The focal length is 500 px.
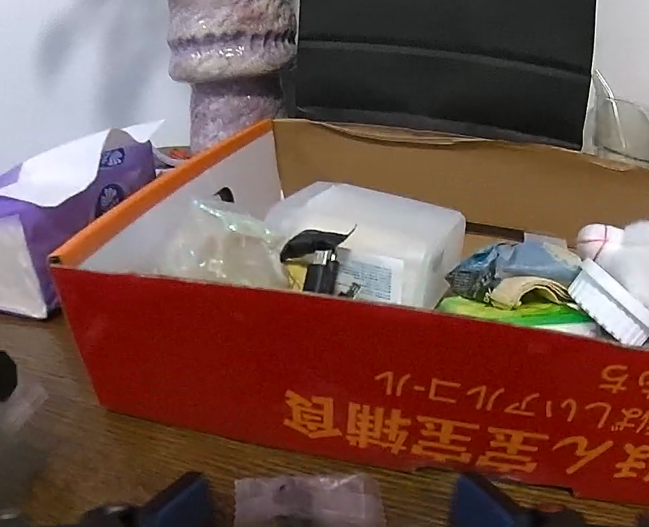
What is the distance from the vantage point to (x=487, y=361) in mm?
127

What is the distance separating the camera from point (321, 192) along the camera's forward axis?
0.256 meters

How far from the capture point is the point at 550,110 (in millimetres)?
379

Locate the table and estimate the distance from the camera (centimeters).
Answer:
(65,471), 16.2 centimeters

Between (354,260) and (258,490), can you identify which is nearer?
(258,490)

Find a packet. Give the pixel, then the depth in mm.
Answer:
(308, 503), 145 mm

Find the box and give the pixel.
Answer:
(398, 378)

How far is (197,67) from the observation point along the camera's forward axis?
45.2 centimetres

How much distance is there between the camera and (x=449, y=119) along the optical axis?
417mm

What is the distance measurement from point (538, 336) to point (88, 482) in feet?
0.530

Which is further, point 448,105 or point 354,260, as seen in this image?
point 448,105

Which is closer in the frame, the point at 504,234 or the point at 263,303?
the point at 263,303

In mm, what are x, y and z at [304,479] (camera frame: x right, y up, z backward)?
(-7, -70, -152)

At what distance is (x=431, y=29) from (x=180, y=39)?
0.236m

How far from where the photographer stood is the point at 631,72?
432 mm

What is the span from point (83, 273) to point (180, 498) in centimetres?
8.2

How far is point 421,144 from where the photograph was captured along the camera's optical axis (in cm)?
33.0

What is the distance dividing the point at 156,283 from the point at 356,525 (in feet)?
0.319

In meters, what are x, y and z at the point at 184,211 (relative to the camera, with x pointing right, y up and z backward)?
(-0.070, 0.028, -0.246)

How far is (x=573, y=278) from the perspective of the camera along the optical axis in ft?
0.607
